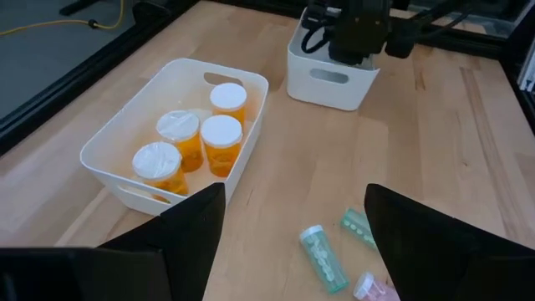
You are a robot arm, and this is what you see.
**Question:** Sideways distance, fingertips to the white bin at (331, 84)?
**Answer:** Right: 3.2 inches

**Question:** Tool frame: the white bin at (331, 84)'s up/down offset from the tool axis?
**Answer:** Up: 0.6 inches

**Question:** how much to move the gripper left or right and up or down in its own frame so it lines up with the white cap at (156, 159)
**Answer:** Left: 4.7 inches; down: 1.6 inches

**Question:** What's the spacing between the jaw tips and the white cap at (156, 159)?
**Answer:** About 7.7 inches

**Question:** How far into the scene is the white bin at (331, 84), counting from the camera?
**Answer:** About 16.0 inches

